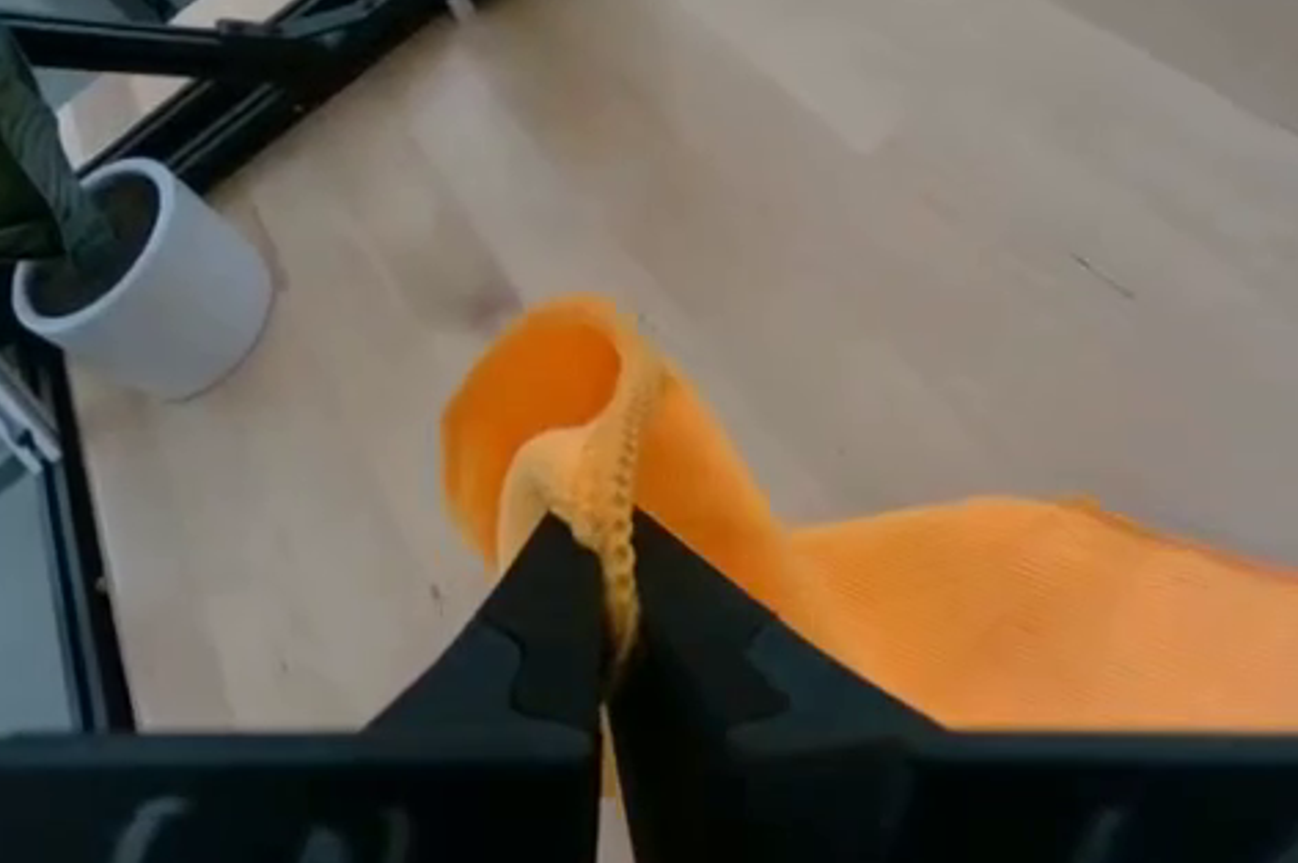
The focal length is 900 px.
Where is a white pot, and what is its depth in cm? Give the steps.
Location: (171, 325)
Edge pixels: (90, 365), (210, 207)
Size in the image = sqrt((210 - 90)^2 + (365 - 207)^2) = 198 px
True size ≈ 9.0 cm
Distance = focal length * true size / size in the image = 900 * 9.0 / 198 = 40.9 cm
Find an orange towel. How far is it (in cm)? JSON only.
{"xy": [1038, 619], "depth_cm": 25.1}
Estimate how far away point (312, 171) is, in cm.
48.5
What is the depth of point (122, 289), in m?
0.380
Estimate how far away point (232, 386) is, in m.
0.437
